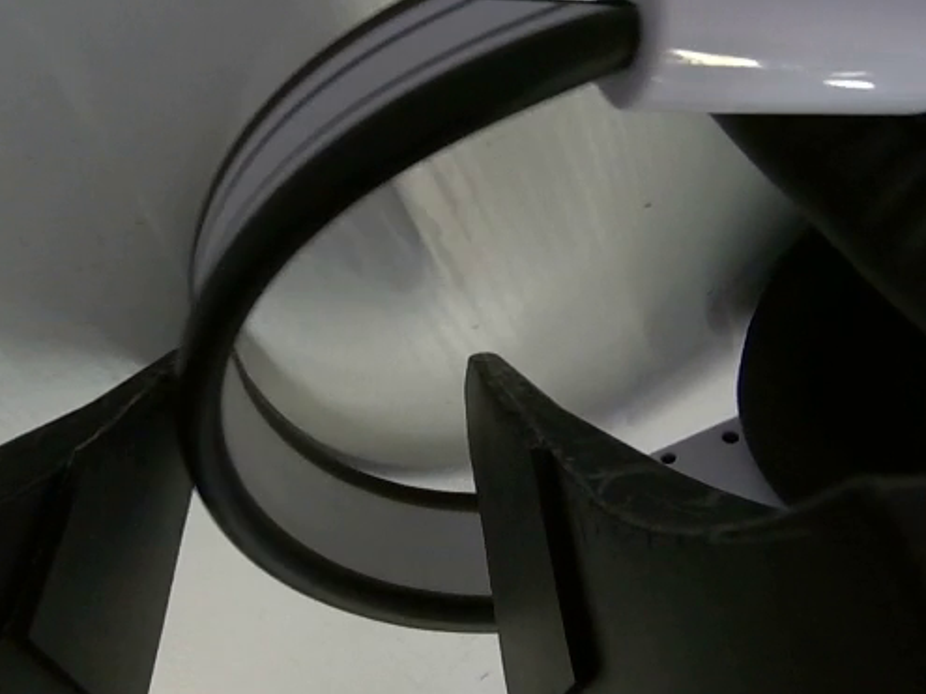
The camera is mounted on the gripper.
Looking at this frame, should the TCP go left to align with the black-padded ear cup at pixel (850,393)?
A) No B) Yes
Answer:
A) No
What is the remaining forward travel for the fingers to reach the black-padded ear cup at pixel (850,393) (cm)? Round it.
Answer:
1 cm.
